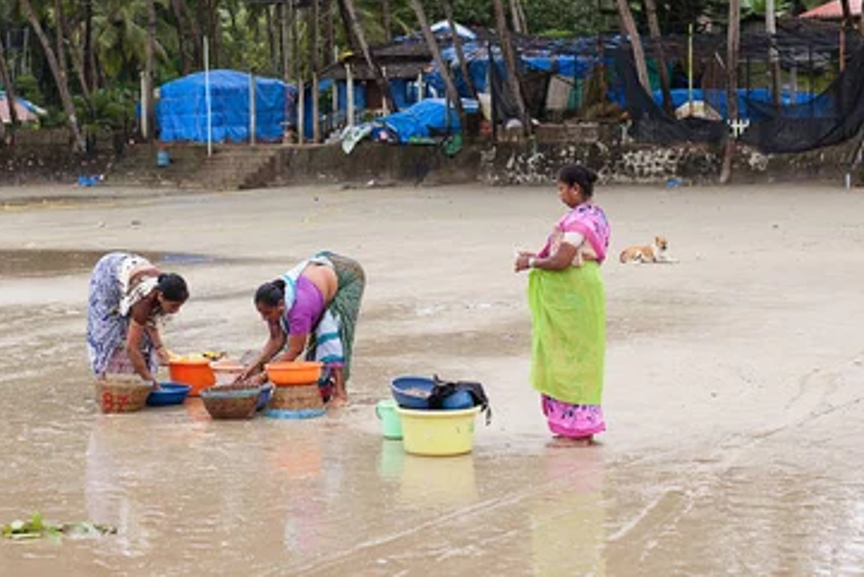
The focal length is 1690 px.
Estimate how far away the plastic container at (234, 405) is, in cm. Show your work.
Edge pixels: (200, 399), (260, 399)
Physical span ≈ 30.6 cm
Span in the image = 260 - 200 = 60 px
Distance = focal length × physical span / span in the image = 1690 × 30.6 / 60 = 861.9 cm
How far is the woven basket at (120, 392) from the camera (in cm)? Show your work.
Edge pixels: (95, 389), (153, 388)
Physical span ≈ 30.5 cm
Span in the image = √((153 - 95)² + (389 - 388)²) = 58 px
Distance = focal length × physical span / span in the image = 1690 × 30.5 / 58 = 888.7 cm
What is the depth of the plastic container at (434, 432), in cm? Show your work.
Edge pixels: (398, 418), (480, 418)
Physical span ≈ 37.0 cm
Span in the image = 480 - 398 = 82 px
Distance = focal length × physical span / span in the image = 1690 × 37.0 / 82 = 762.6 cm
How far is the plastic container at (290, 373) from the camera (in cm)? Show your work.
Edge pixels: (265, 373), (321, 373)
Physical span ≈ 28.6 cm
Span in the image = 321 - 265 = 56 px
Distance = focal length × physical span / span in the image = 1690 × 28.6 / 56 = 863.1 cm
